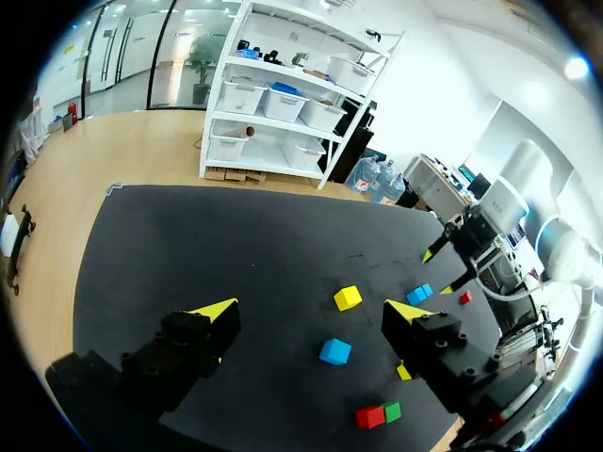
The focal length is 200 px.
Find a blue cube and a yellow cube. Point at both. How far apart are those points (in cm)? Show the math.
Blue cube: pixel (335, 350), depth ~ 23.2 cm
Yellow cube: pixel (349, 297), depth ~ 30.2 cm
Gap across the image ~ 6.2 cm
Depth gap = 30.2 - 23.2 = 7.0 cm
Total distance = sqrt(gap across the image**2 + depth gap**2) = sqrt(6.2**2 + 7.0**2) = 9.4 cm
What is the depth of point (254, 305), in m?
0.26
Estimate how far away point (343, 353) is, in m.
0.23
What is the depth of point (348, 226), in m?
0.47
